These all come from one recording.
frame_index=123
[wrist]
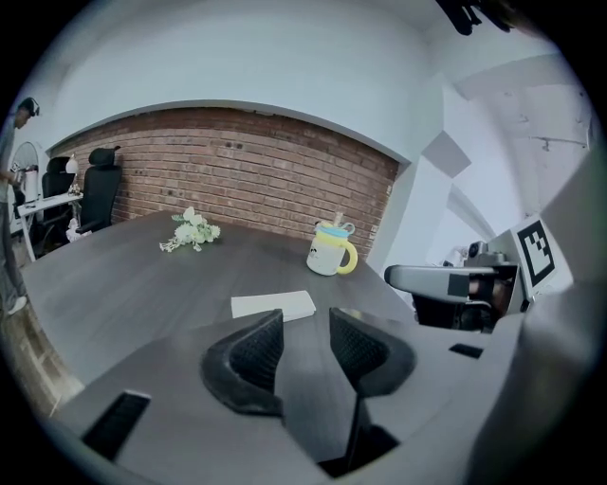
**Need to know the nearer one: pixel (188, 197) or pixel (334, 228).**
pixel (334, 228)

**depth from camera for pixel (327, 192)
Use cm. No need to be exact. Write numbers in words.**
eighty-seven centimetres

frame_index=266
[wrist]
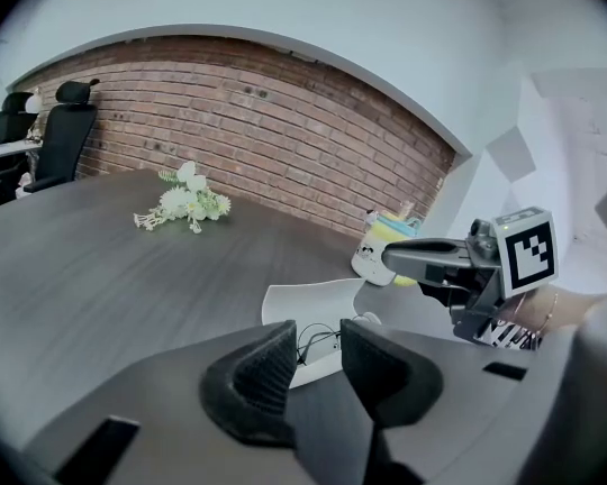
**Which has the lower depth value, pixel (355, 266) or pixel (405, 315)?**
pixel (405, 315)

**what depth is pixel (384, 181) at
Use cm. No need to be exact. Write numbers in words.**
seventy-seven centimetres

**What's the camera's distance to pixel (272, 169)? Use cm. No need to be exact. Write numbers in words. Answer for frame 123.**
seventy-nine centimetres

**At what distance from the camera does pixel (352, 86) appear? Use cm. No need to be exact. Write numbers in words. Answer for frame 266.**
fifty-eight centimetres

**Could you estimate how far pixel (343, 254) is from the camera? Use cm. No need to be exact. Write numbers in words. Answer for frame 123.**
forty-six centimetres

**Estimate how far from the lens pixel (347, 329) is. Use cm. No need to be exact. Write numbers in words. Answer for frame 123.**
eight centimetres

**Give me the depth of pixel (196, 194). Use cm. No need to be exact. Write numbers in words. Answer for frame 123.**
seventy-seven centimetres

